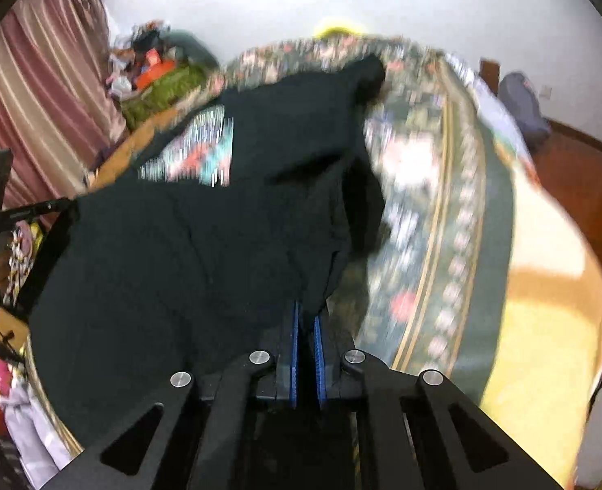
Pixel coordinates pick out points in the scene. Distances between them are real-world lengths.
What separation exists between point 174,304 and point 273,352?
0.098m

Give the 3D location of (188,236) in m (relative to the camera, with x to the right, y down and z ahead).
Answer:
(-0.083, -0.006, 0.171)

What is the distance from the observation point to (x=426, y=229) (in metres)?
0.151

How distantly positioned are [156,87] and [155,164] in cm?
142.4

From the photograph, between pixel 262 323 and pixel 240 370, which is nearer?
pixel 240 370

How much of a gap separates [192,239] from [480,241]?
196 mm

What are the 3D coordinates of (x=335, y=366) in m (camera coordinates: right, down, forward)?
(0.011, 0.039, 0.074)

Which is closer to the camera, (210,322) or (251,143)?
(210,322)

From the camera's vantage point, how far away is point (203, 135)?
0.257 meters

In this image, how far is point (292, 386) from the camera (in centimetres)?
6.5

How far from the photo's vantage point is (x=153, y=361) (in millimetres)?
120

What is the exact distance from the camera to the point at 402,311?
13.9 cm

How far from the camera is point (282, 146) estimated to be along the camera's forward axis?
191 mm

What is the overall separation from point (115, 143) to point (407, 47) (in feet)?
4.044

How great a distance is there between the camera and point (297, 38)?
1.101 meters

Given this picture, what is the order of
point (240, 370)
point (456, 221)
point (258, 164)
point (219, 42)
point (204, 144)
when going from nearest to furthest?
1. point (240, 370)
2. point (456, 221)
3. point (258, 164)
4. point (204, 144)
5. point (219, 42)

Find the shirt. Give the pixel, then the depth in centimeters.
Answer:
(187, 254), 16.4 centimeters

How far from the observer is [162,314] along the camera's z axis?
141 mm
